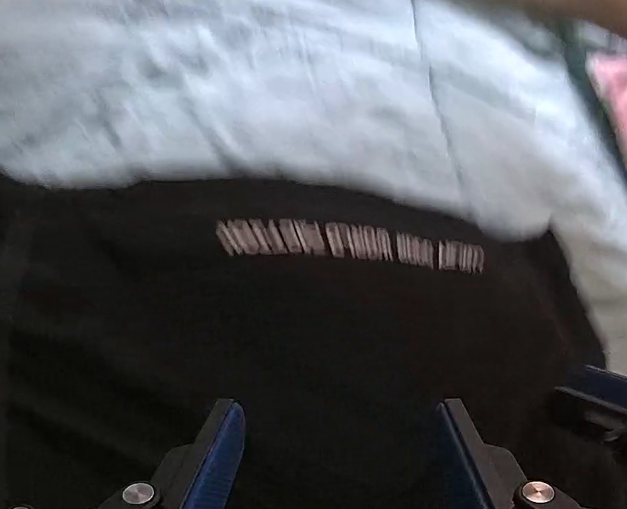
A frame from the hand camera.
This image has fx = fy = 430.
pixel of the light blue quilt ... [141, 53]
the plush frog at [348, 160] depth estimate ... not visible
